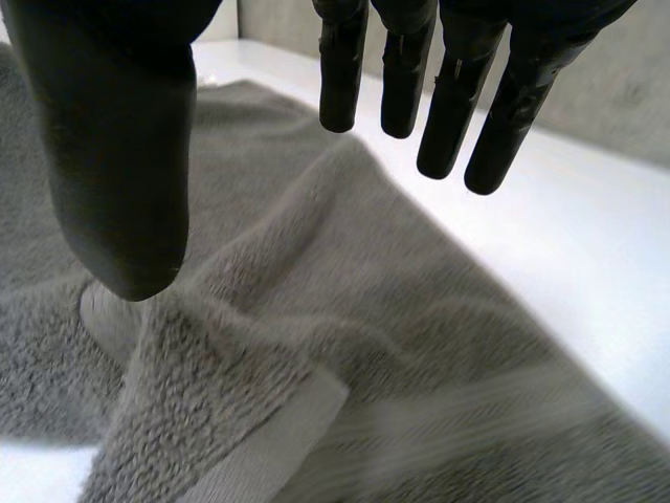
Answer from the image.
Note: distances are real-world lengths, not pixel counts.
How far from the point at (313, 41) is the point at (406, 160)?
About 46.3 centimetres
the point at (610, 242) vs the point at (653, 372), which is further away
The point at (610, 242)
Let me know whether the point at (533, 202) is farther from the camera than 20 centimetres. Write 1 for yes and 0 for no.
1
